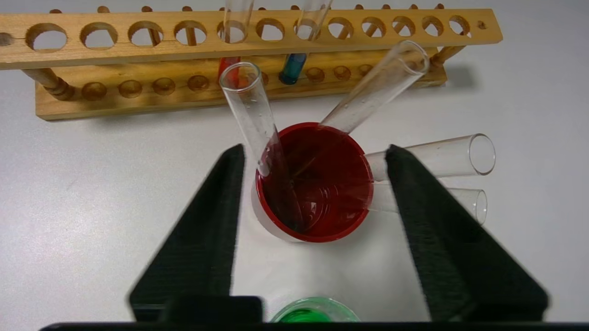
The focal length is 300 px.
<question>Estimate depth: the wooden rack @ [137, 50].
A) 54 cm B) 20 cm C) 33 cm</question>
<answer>B</answer>
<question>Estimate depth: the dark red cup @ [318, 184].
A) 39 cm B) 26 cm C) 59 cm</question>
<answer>B</answer>
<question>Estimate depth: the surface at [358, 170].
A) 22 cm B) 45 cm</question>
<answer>A</answer>
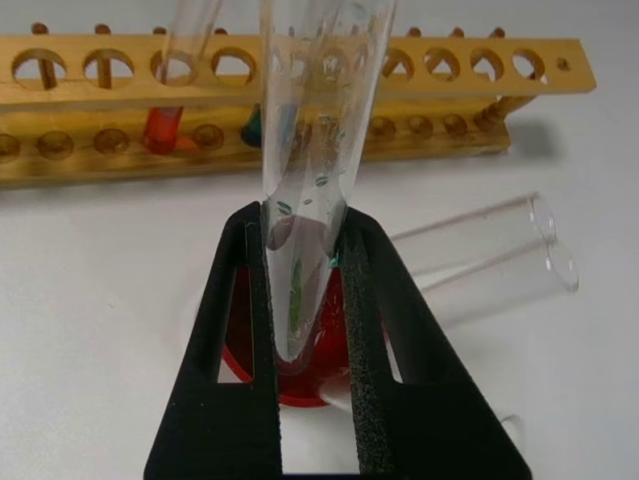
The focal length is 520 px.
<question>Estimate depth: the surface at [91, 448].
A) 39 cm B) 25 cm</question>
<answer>B</answer>
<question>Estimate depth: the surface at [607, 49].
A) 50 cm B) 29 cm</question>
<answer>A</answer>
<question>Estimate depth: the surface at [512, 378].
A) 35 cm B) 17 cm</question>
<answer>A</answer>
